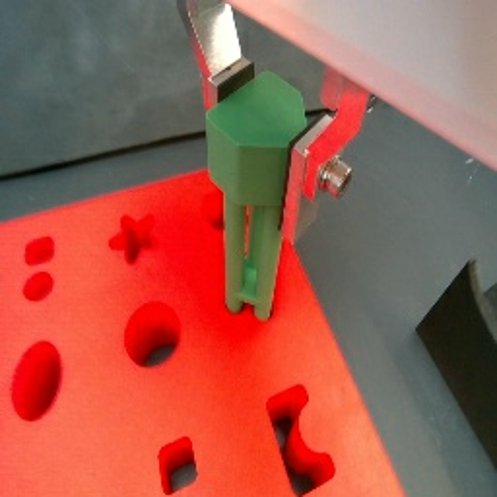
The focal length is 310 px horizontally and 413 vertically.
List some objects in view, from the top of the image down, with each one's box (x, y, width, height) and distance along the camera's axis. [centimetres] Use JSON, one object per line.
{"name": "red board with holes", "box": [0, 173, 402, 324], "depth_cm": 18.4}
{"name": "black plastic part", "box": [417, 262, 80, 206], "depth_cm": 22.4}

